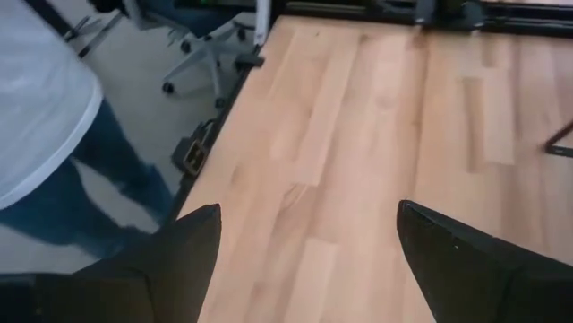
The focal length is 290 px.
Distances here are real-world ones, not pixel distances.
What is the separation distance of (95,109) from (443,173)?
0.743 meters

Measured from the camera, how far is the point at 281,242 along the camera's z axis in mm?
410

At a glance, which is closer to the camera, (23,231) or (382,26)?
(382,26)

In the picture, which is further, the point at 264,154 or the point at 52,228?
the point at 52,228

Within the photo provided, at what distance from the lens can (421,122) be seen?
19.05 inches

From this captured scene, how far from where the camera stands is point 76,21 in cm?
215.8

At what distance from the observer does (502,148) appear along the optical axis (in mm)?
443

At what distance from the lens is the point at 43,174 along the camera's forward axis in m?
0.577

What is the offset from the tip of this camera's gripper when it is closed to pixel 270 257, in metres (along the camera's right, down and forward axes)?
(-0.028, 0.112, 0.292)

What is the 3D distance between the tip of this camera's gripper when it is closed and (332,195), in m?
0.335

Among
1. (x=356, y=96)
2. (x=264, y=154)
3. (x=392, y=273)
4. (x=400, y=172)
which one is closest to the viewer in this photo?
(x=392, y=273)

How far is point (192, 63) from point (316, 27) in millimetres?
1371

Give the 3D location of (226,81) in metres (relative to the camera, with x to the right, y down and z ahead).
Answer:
(-0.343, -0.494, 1.747)

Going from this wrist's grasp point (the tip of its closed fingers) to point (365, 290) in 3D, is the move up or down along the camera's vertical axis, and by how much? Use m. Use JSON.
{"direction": "down", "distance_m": 0.142}

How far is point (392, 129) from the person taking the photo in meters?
0.483

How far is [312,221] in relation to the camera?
42.1cm

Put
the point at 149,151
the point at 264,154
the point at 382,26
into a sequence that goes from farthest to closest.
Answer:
the point at 149,151 → the point at 382,26 → the point at 264,154

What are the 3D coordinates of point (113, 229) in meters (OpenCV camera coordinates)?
(-0.516, 0.199, 0.871)

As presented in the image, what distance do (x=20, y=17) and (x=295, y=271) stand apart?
686mm

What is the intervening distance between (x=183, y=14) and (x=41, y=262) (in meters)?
1.217

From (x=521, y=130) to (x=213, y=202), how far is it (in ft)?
1.637

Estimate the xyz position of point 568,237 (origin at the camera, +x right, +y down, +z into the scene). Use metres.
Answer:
(0.366, 0.095, 0.370)

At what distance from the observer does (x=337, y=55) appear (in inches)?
23.16

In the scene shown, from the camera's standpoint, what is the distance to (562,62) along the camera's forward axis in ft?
1.684

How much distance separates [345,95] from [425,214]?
469 mm

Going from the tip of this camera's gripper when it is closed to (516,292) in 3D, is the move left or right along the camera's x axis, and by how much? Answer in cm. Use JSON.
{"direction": "right", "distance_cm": 3.7}

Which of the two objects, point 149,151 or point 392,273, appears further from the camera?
point 149,151
